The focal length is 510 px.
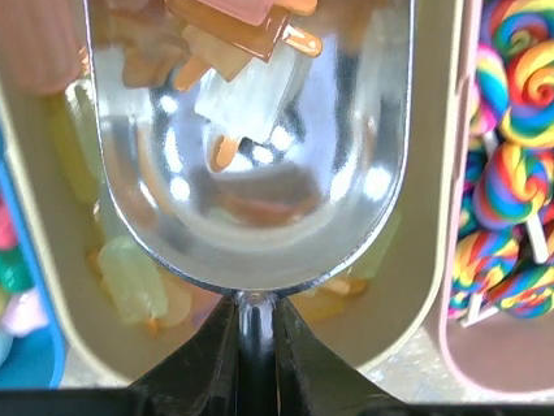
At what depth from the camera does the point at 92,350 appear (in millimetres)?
134

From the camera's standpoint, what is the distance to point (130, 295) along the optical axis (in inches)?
5.92

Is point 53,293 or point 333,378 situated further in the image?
point 53,293

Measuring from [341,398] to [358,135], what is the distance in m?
0.067

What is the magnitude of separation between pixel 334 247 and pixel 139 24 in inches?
2.72

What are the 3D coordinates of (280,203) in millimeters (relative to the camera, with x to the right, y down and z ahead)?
(1, -1, 126)

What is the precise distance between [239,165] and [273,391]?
54mm

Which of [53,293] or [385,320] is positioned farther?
[385,320]

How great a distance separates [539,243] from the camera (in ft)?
0.516

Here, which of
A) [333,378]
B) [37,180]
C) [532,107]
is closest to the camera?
[333,378]

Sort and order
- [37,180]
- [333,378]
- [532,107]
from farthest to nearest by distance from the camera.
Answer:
[532,107], [37,180], [333,378]

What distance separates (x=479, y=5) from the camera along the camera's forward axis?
11.3cm

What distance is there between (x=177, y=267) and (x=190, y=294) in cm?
4.0

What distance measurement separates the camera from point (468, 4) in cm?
11.4

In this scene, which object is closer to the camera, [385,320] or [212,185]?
[212,185]

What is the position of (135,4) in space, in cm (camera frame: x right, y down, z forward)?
(-3.2, -4.6, 11.7)

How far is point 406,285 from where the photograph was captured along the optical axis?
0.150 m

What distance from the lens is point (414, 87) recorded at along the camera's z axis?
0.134 meters

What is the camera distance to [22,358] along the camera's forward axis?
0.159 m

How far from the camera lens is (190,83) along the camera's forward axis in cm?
12.3

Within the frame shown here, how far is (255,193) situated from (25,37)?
0.205 feet

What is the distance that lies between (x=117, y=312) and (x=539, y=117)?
0.129 m

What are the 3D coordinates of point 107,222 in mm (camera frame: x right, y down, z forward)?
(-49, 4, 145)
